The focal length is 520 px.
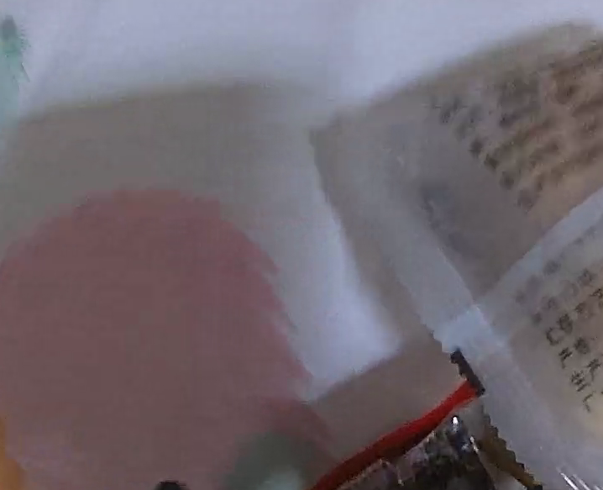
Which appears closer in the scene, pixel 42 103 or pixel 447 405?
pixel 447 405

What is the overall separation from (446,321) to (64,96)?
0.492ft

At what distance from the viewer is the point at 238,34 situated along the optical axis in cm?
16.7

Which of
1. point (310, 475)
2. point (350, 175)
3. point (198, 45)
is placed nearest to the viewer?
point (310, 475)

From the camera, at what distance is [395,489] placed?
0.383 ft

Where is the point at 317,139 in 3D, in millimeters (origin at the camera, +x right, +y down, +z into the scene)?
(4, -31, 151)

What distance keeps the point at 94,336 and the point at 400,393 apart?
0.087 meters

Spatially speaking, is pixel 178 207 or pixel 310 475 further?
pixel 178 207

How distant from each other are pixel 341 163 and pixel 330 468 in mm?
84

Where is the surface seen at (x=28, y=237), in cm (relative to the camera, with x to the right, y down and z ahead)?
(-8.9, -0.6, 15.3)

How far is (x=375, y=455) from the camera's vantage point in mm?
121

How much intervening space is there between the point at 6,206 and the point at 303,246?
10.5cm

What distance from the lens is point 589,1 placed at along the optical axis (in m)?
0.163

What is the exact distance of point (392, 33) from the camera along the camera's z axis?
0.162 metres

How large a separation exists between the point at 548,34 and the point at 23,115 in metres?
0.188

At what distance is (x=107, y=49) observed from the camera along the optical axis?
173 millimetres

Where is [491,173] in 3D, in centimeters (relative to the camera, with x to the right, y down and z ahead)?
(5.4, -2.2, 14.1)

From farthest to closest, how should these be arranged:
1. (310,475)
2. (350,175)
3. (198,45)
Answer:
(198,45)
(350,175)
(310,475)

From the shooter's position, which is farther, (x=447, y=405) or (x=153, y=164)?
(x=153, y=164)

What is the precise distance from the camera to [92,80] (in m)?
0.169

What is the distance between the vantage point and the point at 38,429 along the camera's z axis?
133mm

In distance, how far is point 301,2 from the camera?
170 mm

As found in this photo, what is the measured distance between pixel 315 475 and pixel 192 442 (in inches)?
1.33
